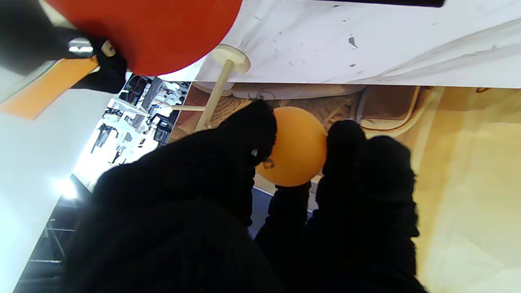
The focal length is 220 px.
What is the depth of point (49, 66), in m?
0.182
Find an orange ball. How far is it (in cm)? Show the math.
Position in the image: (294, 164)
Edge pixels: (284, 186), (306, 111)
Size in the image = sqrt((306 - 284)**2 + (186 - 111)**2) = 78 px
Real size ~ 4.0 cm
Depth = focal length * real size / size in the image = 220 * 4.0 / 78 = 11.3 cm
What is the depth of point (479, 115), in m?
0.381
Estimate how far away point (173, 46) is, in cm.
22.3
